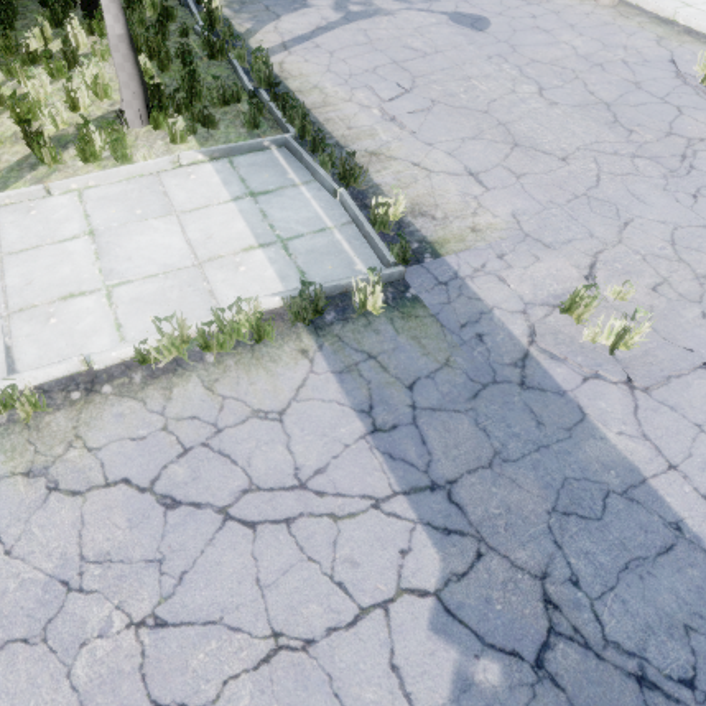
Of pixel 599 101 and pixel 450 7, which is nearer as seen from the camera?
pixel 599 101

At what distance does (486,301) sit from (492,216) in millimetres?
1557

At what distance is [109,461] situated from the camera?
164 inches

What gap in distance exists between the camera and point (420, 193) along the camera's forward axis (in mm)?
6927

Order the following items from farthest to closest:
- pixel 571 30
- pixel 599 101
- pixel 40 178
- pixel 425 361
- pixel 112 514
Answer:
pixel 571 30
pixel 599 101
pixel 40 178
pixel 425 361
pixel 112 514

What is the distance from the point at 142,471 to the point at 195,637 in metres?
1.37

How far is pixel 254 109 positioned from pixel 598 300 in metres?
5.26

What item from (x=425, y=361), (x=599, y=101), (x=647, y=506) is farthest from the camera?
(x=599, y=101)

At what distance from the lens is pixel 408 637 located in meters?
3.49

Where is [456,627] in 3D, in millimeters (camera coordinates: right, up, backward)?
(691, -1866, -3559)

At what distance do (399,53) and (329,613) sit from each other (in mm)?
9599

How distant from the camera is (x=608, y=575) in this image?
3874mm

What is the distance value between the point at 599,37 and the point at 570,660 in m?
11.3

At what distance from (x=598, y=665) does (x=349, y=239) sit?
183 inches

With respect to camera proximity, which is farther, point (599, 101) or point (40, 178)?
point (599, 101)

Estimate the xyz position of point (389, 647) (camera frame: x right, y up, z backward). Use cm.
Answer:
(23, -195, -344)

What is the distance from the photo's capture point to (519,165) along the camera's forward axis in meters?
7.49

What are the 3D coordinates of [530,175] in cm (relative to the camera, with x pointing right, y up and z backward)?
(236, 237, -734)

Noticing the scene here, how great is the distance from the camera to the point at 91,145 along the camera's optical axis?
7.05 metres

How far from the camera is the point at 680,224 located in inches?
266

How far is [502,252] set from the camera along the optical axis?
6226 mm

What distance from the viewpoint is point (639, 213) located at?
6.88 m
